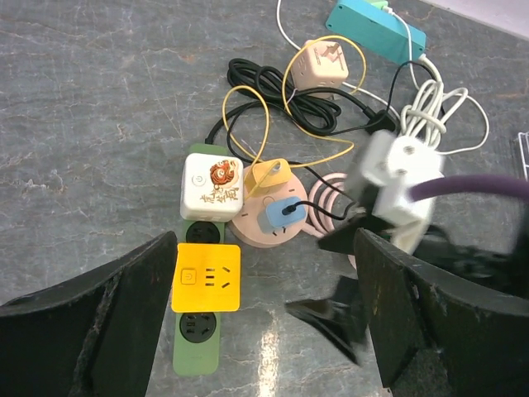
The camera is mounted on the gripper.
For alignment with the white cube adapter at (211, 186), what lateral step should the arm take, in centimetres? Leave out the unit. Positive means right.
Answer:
-5.3
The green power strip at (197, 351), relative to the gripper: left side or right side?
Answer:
left
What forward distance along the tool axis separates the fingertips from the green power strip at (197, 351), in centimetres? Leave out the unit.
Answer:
0.8
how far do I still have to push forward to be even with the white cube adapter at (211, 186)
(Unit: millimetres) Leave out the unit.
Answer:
126
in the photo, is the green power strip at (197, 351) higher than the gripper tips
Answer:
no
